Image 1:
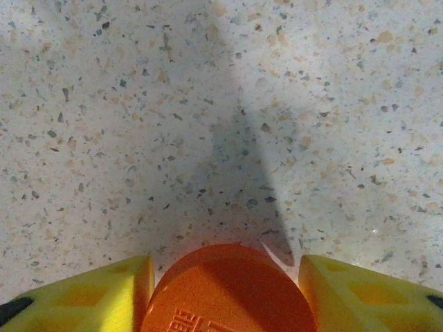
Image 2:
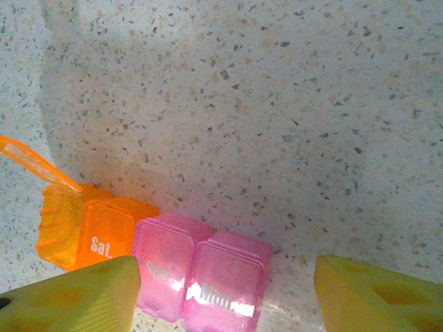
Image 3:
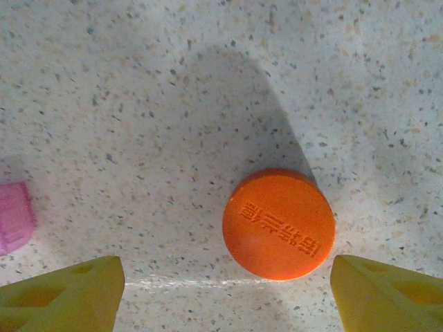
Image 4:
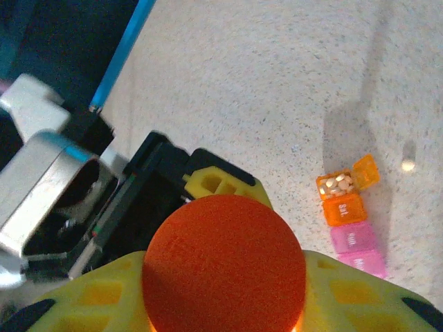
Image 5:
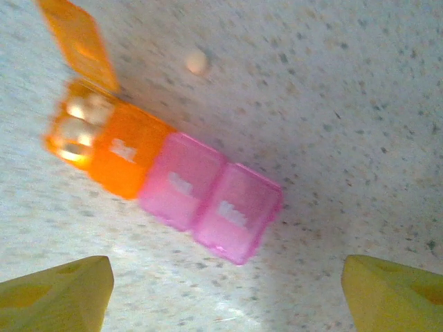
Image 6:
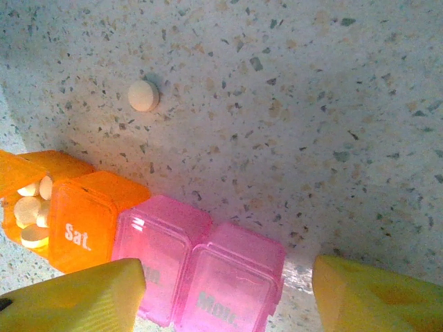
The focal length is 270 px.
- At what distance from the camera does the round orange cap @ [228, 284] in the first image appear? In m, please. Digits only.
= 0.075
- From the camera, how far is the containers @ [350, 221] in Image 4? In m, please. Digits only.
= 0.278
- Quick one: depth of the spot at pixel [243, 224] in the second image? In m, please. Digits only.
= 0.122
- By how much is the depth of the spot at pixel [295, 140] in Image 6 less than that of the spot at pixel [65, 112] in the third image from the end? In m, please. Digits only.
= 0.021
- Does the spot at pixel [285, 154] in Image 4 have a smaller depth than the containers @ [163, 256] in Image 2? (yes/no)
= No.
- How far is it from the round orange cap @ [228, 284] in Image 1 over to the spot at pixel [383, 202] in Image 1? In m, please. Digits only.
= 0.058
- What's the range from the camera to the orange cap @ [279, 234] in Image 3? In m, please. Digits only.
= 0.121
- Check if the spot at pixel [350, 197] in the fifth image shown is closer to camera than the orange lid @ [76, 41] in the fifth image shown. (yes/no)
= No.
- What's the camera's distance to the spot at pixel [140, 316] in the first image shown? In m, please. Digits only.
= 0.079
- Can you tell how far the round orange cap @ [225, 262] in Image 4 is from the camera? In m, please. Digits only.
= 0.074
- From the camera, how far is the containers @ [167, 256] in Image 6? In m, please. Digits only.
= 0.088
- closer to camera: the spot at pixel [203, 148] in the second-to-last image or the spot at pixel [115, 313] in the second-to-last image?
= spot at pixel [203, 148] in the second-to-last image
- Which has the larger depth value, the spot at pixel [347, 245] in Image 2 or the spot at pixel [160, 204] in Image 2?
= spot at pixel [160, 204] in Image 2
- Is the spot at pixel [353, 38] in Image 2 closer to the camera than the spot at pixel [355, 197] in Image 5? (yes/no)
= Yes.
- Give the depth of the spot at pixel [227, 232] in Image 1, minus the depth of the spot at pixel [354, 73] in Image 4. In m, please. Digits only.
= -0.228
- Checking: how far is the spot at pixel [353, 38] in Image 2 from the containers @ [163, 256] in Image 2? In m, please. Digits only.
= 0.111
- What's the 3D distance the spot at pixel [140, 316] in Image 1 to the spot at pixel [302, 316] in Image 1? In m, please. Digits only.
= 0.047
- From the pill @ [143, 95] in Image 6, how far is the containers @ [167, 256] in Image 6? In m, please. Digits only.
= 0.057
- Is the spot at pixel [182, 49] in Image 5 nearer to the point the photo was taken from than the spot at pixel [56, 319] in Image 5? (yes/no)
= No.
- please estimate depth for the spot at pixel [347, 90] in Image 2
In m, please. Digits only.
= 0.105
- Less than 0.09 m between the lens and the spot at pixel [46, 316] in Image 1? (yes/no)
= Yes.
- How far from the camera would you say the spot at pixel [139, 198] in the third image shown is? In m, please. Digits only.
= 0.151
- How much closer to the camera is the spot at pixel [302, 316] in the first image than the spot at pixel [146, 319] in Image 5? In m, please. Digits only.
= 0.075
